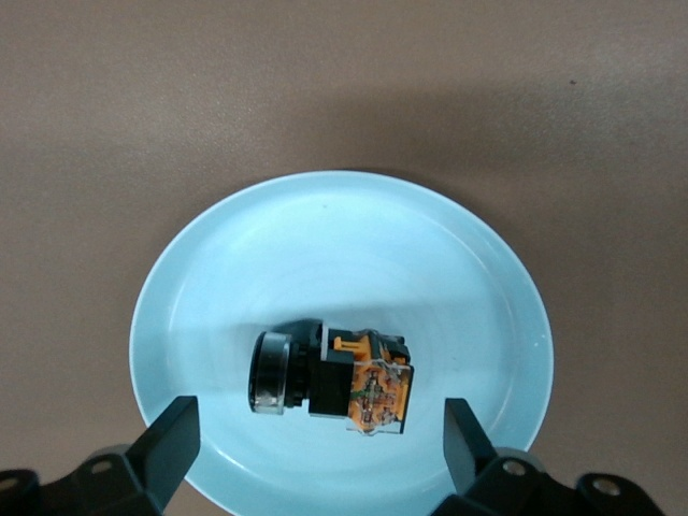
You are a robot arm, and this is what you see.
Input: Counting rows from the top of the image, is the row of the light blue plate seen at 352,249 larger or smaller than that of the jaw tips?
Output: Smaller
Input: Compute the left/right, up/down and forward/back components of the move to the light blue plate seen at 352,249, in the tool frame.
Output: 0.012m to the right, 0.066m up and 0.019m forward
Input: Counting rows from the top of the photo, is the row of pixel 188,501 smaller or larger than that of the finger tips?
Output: Larger
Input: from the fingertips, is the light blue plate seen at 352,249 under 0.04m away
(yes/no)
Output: No
